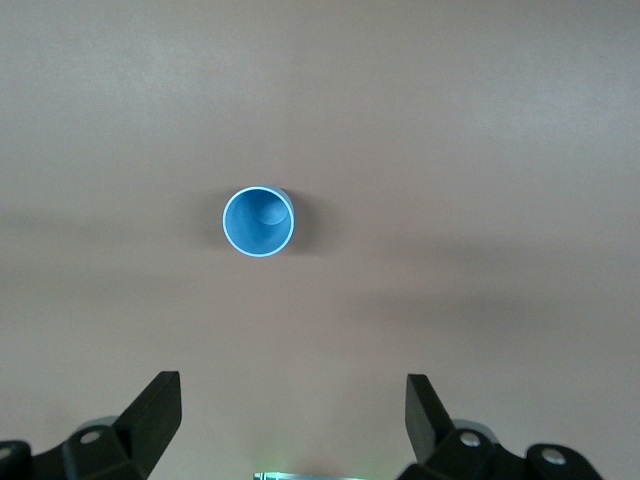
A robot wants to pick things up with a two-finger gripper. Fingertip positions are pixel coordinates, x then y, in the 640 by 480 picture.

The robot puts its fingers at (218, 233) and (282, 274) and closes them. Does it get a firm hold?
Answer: No

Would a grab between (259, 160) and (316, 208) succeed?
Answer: No

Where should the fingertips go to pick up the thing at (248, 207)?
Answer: [[229, 194], [291, 242]]

